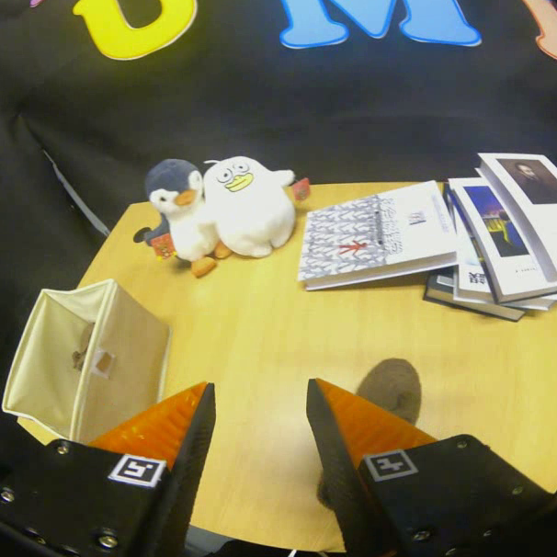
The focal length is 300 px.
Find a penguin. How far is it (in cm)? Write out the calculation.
Pixel: (252, 209)
Edge pixels: (209, 209), (293, 205)
Span in the image = sqrt((293 - 209)^2 + (209 - 205)^2) = 84 px
Actual span ≈ 14.8 cm
Distance from the camera = focal length * actual span / span in the image = 300 * 14.8 / 84 = 52.9 cm
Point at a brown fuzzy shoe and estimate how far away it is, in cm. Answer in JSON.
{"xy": [391, 386], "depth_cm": 28.9}
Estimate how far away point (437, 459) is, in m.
0.060
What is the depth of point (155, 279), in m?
0.618
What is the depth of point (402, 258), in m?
0.383
